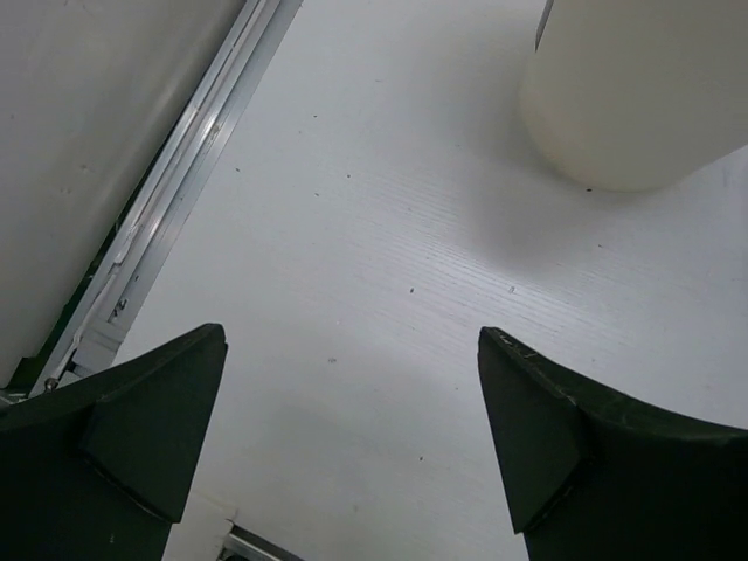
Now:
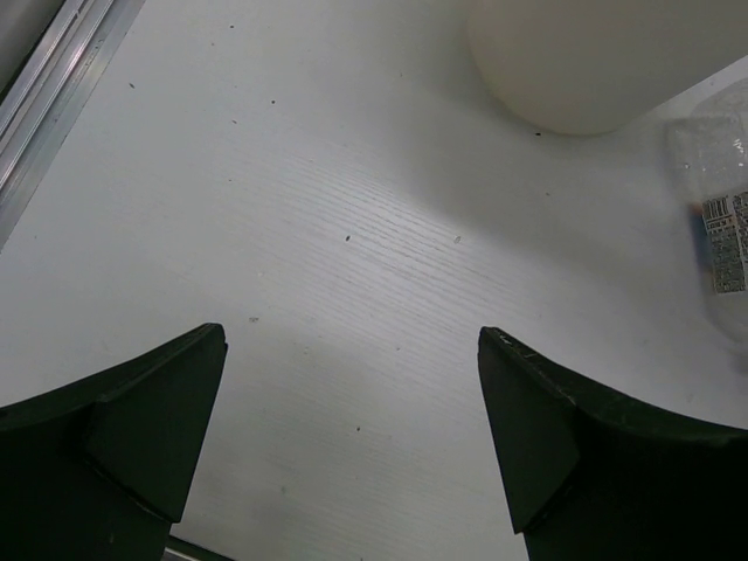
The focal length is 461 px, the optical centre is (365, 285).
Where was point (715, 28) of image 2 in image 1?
[732, 110]
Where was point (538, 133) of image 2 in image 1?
[588, 189]
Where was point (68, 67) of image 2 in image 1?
[191, 158]
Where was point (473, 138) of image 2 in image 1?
[526, 197]
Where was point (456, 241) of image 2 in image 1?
[510, 291]
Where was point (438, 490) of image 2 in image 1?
[495, 520]
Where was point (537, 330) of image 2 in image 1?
[590, 374]
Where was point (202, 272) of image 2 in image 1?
[291, 320]
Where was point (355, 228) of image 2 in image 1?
[419, 281]
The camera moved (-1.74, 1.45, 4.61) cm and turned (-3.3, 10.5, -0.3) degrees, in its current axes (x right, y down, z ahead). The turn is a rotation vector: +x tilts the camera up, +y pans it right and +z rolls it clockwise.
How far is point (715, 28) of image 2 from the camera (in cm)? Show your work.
In image 1: (732, 110)
Lens distortion: small
Without the rotation = (732, 110) rotated by (3.3, -10.5, 0.3) degrees = (617, 103)
Parallax in x = 617 - 715 = -98 px
Pixels from centre = 617 - 365 = 252 px
Depth = (focal length * move right - pixels from centre * move ahead) / parallax = (461 * (-1.74) - 252 * 4.61) / (-98) = (-802.14 - 1161.72) / (-98) = -1963.86 / (-98) = 20.0 cm
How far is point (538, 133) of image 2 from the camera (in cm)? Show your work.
In image 1: (588, 189)
Lens distortion: small
Without the rotation = (588, 189) rotated by (3.3, -10.5, 0.3) degrees = (494, 169)
Parallax in x = 494 - 538 = -44 px
Pixels from centre = 494 - 365 = 129 px
Depth = (focal length * move right - pixels from centre * move ahead) / parallax = (461 * (-1.74) - 129 * 4.61) / (-44) = (-802.14 - 594.69) / (-44) = -1396.83 / (-44) = 31.7 cm
